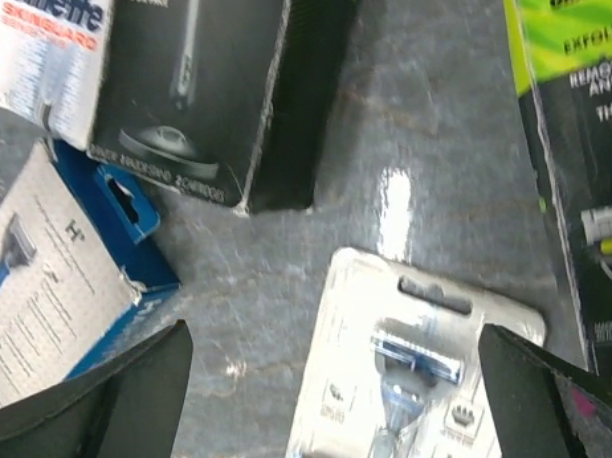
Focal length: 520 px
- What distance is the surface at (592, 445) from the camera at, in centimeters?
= 7.8
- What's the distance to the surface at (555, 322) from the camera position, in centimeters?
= 20.8
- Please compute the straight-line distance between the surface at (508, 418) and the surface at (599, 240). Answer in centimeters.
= 6.8
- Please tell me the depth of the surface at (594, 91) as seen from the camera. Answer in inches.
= 5.9
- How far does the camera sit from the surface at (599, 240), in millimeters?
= 152
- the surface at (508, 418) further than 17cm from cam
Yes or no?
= no
